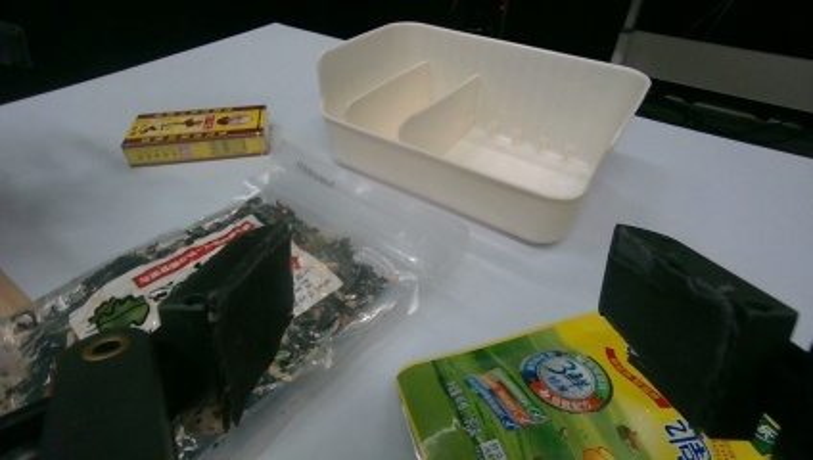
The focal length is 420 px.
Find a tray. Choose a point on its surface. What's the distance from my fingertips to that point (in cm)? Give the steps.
Where the fingertips would meet: pixel (438, 253), depth ≈ 11.2 cm
Tray: pixel (535, 217), depth ≈ 27.9 cm
Ahead = object depth − fingertip depth = 27.9 − 11.2 = 16.7 cm
Right of the fingertips ≈ 7.8 cm
Down from the fingertips ≈ -1.4 cm
Total distance = √(ahead² + right² + down²) = √(16.7² + 7.8² + (-1.4)²) = 18.5 cm
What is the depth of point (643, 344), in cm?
7.8
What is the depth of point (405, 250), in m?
0.297
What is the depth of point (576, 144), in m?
0.368
